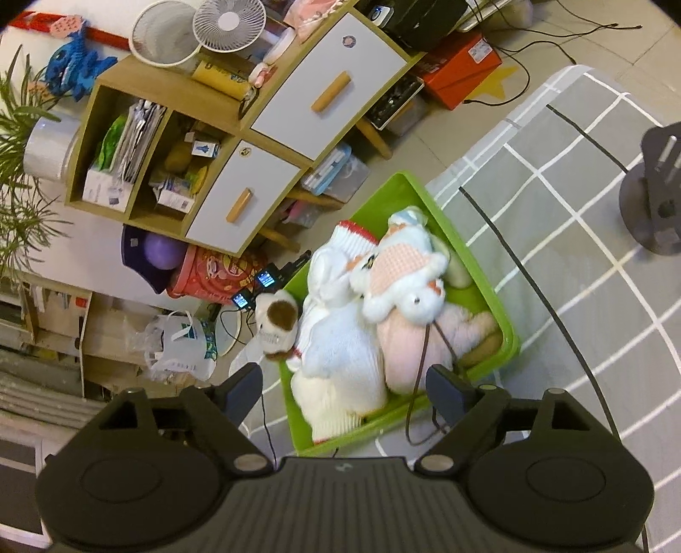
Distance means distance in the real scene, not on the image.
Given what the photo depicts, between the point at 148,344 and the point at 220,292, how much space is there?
584mm

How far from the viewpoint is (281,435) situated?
43.6 centimetres

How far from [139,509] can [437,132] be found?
3.050 feet

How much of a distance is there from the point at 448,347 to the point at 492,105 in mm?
749

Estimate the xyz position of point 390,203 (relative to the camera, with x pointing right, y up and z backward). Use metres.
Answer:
(0.051, 0.099, -0.329)

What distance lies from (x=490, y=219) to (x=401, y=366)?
168 millimetres

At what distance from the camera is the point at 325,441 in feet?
0.992

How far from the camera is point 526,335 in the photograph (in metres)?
0.234

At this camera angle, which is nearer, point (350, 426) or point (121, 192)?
point (350, 426)

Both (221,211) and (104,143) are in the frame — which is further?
(221,211)

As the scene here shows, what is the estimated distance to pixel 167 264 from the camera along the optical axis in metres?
1.004

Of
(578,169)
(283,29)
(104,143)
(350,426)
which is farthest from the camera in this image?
(283,29)

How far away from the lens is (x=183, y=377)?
1.630m

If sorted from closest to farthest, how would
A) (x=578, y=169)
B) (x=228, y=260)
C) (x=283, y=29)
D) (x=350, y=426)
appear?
(x=578, y=169) → (x=350, y=426) → (x=283, y=29) → (x=228, y=260)

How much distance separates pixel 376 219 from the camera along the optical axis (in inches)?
13.50

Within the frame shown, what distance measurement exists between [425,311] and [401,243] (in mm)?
66

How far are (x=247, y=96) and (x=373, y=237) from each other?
0.674 m

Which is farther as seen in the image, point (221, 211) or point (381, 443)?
point (221, 211)

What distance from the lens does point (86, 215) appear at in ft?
3.077

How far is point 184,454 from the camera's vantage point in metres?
0.054

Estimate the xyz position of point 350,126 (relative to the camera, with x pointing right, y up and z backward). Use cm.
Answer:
(1.8, 43.6, -73.6)

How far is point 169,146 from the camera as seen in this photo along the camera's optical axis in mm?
831

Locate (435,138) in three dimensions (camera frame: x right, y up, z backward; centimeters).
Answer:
(25.3, 42.9, -77.0)
